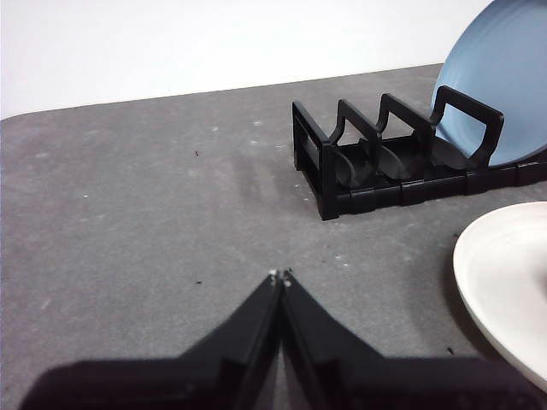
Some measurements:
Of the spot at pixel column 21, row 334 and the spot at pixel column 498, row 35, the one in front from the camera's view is the spot at pixel column 21, row 334.
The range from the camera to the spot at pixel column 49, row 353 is 0.254 m.
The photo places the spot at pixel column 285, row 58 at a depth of 0.744 m.
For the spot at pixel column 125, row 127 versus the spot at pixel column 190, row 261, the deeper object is the spot at pixel column 125, row 127.
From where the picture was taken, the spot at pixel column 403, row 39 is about 0.772 m away.
